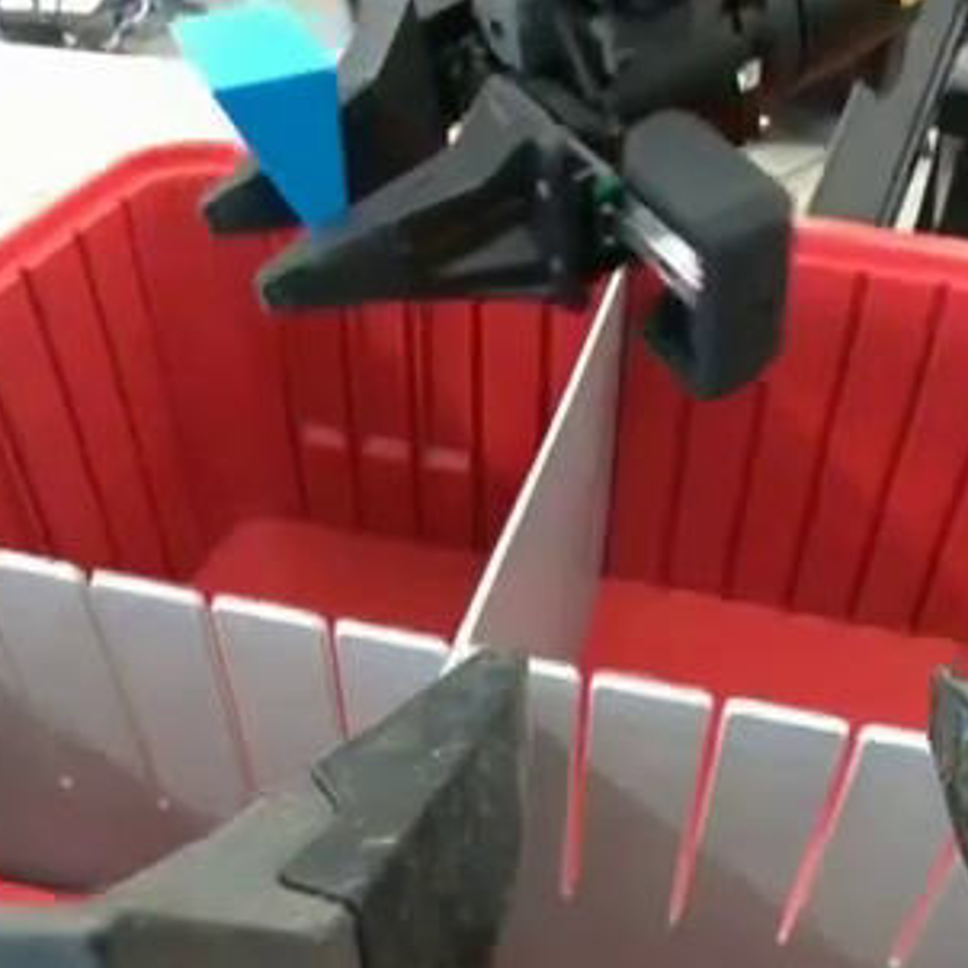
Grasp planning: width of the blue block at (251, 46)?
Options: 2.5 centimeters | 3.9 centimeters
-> 2.5 centimeters
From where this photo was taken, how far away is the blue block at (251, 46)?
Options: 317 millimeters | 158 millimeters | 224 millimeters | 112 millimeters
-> 224 millimeters
